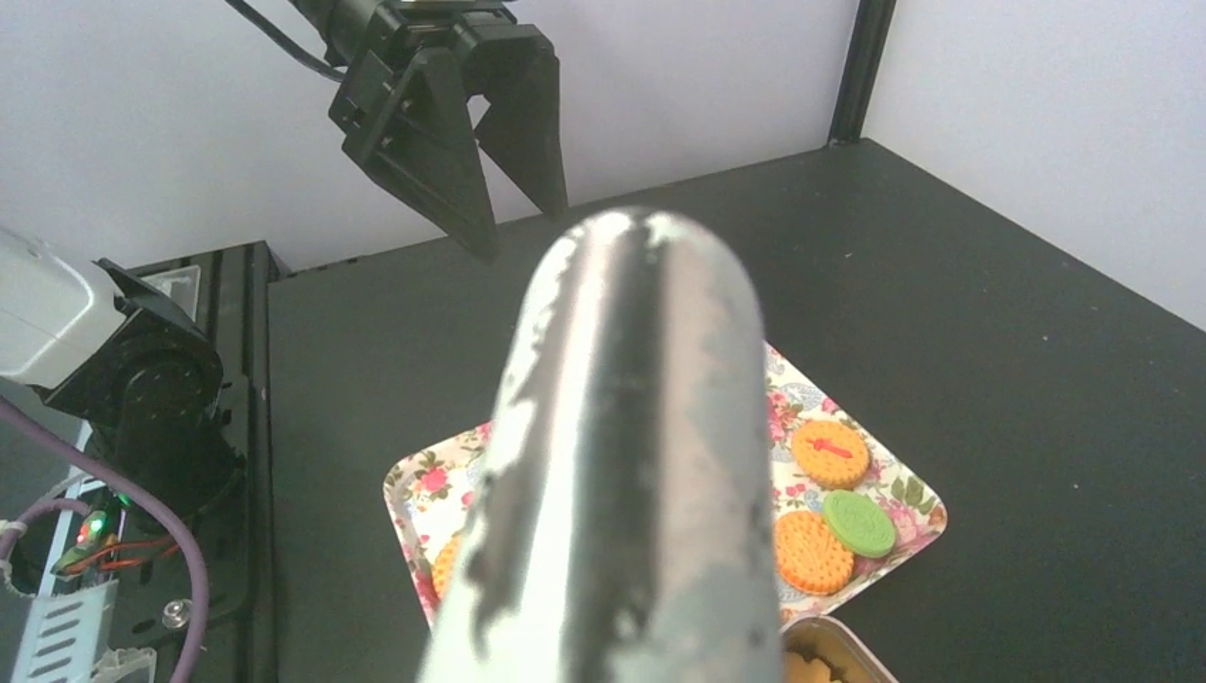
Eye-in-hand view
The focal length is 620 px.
### Sliding the round golden cookie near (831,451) straight sideways out of the frame, which way is the longer trip, right or left?
left

### For someone looking through this camera's viewfinder, is the round golden cookie on their right or left?
right

